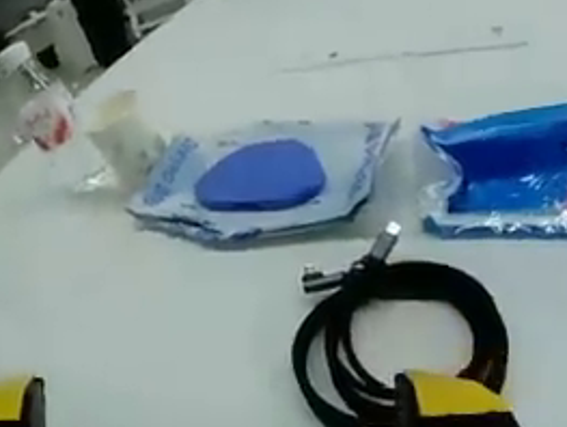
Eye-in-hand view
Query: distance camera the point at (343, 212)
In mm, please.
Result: Roughly 286 millimetres.
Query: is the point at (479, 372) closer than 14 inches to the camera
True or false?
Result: True.
